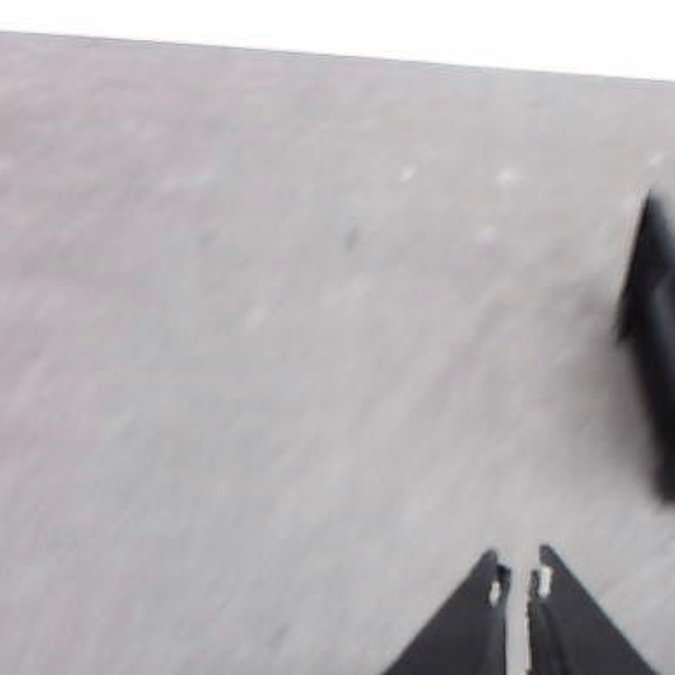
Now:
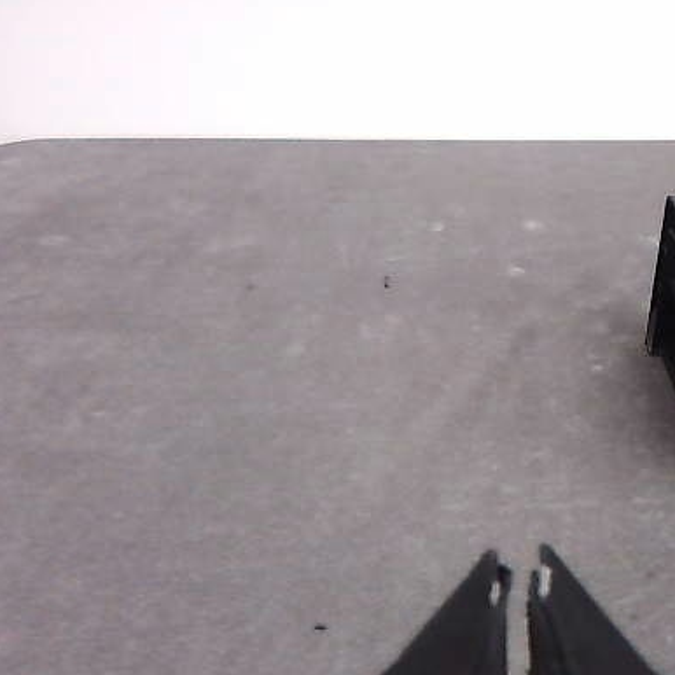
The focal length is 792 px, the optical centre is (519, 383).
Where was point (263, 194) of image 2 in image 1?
[222, 120]
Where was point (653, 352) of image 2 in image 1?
[621, 339]
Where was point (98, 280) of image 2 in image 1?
[47, 218]
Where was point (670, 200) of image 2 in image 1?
[651, 195]
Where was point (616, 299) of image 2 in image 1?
[587, 274]
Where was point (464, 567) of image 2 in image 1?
[424, 575]
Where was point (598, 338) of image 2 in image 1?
[568, 319]
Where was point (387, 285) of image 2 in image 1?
[353, 243]
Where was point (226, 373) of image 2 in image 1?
[184, 340]
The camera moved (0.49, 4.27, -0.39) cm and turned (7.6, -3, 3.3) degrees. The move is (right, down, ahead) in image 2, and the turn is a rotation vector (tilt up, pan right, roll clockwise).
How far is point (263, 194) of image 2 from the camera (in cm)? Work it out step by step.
Match in image 1: (222, 120)
Lens distortion: small
Corrected for the turn = (222, 120) rotated by (-7.6, 3, -3.3) degrees = (266, 251)
Disparity in y = 251 − 194 = 57 px
Pixels from centre = 251 − 383 = -132 px
Depth = (focal length × move down − pixels from centre × move ahead) ÷ disparity = (792 × 4.27 − (-132) × (-0.39)) ÷ 57 = (3381.84 − 51.48) ÷ 57 = 3330.36 ÷ 57 = 58.4 cm
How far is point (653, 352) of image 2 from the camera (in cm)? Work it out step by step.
Match in image 1: (621, 339)
Lens distortion: small
Corrected for the turn = (621, 339) rotated by (-7.6, 3, -3.3) degrees = (664, 437)
Disparity in y = 437 − 352 = 85 px
Pixels from centre = 437 − 383 = 54 px
Depth = (focal length × move down − pixels from centre × move ahead) ÷ disparity = (792 × 4.27 − 54 × (-0.39)) ÷ 85 = (3381.84 − (-21.06)) ÷ 85 = 3402.9 ÷ 85 = 40.0 cm
